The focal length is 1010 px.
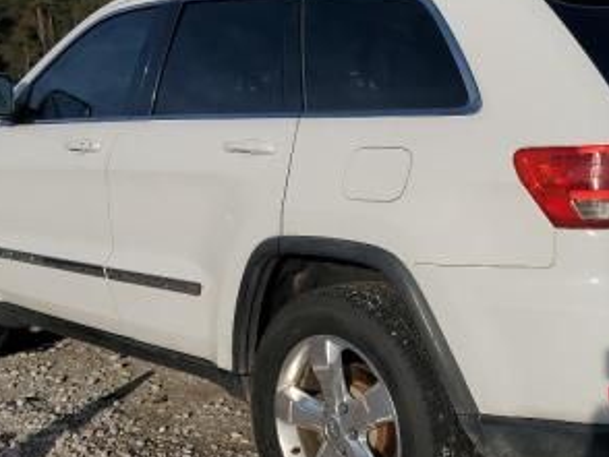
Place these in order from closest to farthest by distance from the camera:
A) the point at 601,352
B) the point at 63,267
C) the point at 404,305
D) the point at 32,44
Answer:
the point at 601,352
the point at 404,305
the point at 63,267
the point at 32,44

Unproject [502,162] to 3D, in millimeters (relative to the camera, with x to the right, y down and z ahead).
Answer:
(531, -178, 2670)

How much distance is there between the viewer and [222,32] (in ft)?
12.7

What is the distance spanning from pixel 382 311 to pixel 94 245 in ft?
5.40

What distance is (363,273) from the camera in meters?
3.14

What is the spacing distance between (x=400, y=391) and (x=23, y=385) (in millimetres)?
2872

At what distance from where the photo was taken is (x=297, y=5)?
140 inches

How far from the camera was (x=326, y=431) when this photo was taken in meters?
3.25

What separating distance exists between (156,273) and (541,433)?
1.74 meters

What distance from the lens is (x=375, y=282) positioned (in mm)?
3138

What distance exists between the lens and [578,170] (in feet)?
8.37

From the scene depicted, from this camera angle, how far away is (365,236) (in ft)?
9.79

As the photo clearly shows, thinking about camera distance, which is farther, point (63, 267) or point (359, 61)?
point (63, 267)

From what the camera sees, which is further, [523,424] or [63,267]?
[63,267]

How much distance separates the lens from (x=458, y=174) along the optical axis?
9.04 feet

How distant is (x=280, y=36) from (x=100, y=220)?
45.3 inches

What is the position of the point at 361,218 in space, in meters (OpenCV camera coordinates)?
(0.17, -0.03, 2.99)

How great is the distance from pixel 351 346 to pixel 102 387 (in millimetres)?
2364

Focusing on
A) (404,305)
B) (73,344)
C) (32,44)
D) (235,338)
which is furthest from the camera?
(32,44)

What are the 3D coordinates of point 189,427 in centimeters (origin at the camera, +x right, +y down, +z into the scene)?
(-50, 88, 452)

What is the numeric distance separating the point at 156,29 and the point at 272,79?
844 millimetres

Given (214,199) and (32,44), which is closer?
(214,199)

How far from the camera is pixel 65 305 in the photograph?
451 centimetres
